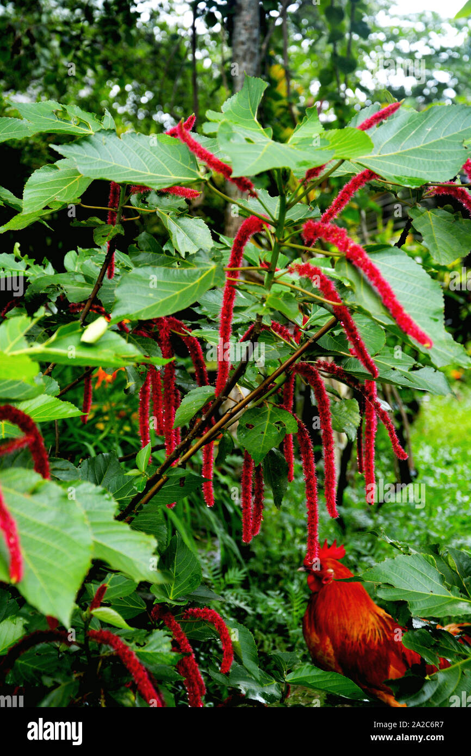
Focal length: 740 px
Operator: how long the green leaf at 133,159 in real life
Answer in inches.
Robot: 6.6 inches.
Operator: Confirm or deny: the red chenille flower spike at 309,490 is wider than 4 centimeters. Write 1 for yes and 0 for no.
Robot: 0
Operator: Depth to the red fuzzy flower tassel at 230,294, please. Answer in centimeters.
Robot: 88.5 centimeters.
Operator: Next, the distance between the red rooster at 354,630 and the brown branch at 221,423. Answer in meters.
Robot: 0.822 meters.
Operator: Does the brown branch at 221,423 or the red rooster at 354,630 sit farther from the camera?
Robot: The red rooster.
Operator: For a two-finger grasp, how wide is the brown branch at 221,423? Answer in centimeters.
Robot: 1.2 centimeters.
